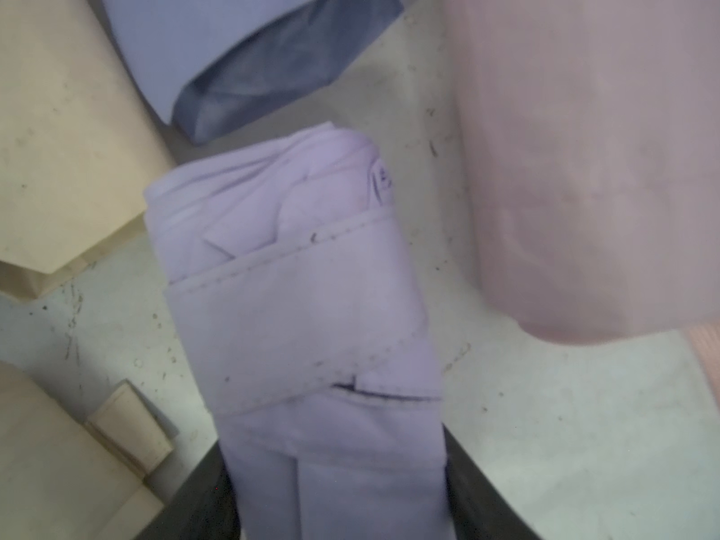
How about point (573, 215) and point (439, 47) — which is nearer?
point (573, 215)

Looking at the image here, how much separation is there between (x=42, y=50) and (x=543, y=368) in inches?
7.31

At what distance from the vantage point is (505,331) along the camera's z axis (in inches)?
4.30

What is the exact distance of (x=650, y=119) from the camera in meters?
0.067

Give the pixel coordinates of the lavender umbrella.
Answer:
(302,303)

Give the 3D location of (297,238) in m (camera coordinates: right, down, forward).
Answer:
(-0.015, -0.007, 0.068)

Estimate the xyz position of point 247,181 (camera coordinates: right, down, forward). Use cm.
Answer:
(-2.6, -1.9, 6.6)

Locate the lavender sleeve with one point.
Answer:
(242,57)

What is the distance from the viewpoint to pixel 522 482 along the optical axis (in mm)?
112

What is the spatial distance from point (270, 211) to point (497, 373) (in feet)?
0.301

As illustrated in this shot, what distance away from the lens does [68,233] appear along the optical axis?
0.277 feet

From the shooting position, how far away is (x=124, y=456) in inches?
4.17

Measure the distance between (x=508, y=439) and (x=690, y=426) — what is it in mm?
58

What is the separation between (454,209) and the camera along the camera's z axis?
0.106 meters

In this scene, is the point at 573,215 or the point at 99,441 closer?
the point at 573,215

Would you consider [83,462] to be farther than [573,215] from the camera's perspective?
Yes

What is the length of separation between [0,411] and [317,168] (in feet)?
0.398

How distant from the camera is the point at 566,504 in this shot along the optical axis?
11.3cm

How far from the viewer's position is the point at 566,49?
0.219 feet

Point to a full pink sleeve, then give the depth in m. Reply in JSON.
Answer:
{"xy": [607, 164], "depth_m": 0.068}
